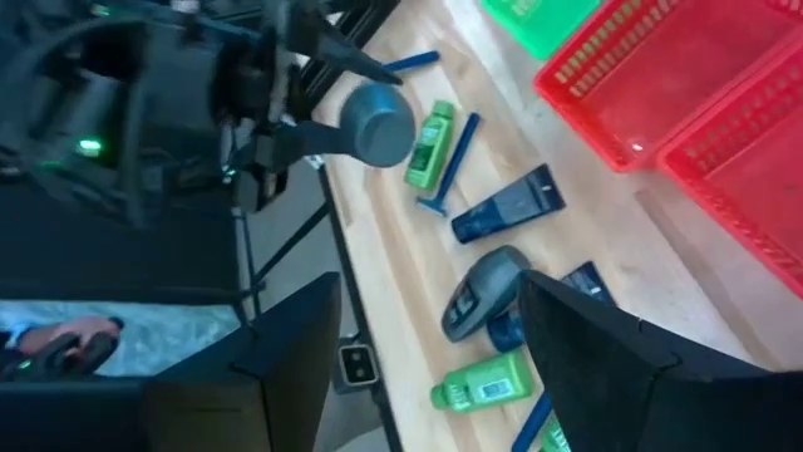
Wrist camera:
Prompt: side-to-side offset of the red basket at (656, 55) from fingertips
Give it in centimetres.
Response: 19.1 cm right, roughly.

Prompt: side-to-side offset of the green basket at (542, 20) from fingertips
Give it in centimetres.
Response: 12.8 cm right, roughly.

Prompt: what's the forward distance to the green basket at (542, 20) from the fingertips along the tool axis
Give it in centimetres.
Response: Around 34.3 cm forward.

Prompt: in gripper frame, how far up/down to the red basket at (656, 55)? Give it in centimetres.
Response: It's 6.7 cm up.

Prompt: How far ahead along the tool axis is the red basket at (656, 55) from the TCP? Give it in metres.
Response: About 0.249 m.

